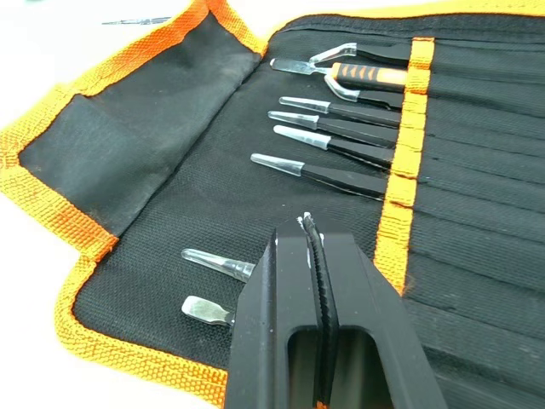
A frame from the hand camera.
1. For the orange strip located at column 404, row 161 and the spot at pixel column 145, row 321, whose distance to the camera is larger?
the orange strip located at column 404, row 161
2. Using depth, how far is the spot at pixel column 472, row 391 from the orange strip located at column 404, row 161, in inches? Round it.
3 in
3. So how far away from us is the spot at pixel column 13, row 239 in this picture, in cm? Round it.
12 cm
